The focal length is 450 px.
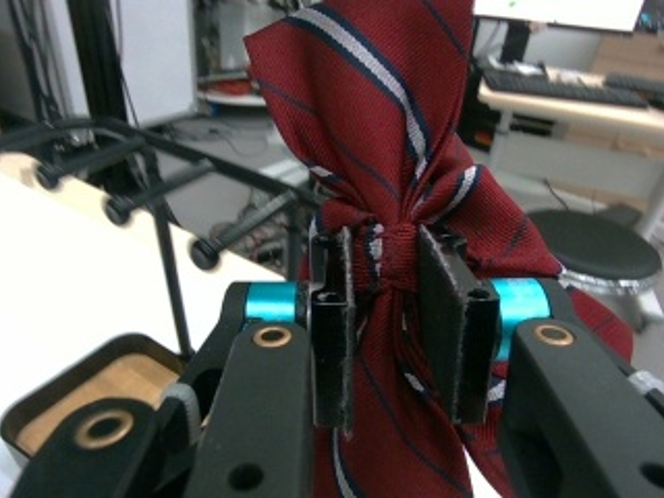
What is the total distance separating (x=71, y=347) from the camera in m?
0.347

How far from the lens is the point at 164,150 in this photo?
0.697ft

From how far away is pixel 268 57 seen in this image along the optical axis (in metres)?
0.091

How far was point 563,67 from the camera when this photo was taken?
2.012m

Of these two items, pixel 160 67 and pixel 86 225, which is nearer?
pixel 86 225

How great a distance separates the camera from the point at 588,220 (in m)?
1.089

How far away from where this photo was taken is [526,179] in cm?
234.2

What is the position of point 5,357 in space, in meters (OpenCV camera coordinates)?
(-0.241, 0.080, 0.334)

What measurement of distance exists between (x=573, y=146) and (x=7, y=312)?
1682 mm

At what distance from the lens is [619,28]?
4.244ft

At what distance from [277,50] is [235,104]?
115.75 inches

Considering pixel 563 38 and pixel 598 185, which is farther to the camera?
pixel 563 38

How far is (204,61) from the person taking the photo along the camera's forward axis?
8.785 feet

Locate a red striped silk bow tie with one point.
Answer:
[386, 156]

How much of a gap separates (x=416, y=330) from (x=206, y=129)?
101.90 inches

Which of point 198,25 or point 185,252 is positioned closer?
point 185,252

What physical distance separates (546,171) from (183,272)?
5.091 ft

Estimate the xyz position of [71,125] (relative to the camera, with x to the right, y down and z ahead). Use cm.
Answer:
(-13.0, -6.2, 22.5)
